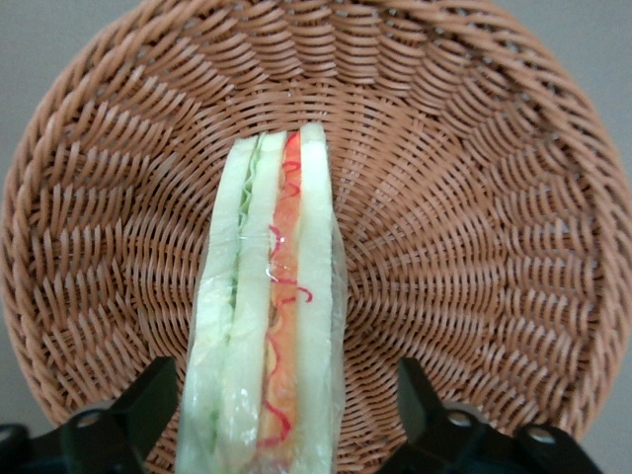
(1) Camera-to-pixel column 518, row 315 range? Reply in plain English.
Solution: Looks like 21.0 centimetres.
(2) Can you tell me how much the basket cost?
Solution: I can't tell what the basket cost from this photo.
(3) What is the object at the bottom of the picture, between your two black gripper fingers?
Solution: A sandwich in clear plastic wrap
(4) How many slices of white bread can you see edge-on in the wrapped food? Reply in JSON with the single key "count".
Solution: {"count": 3}
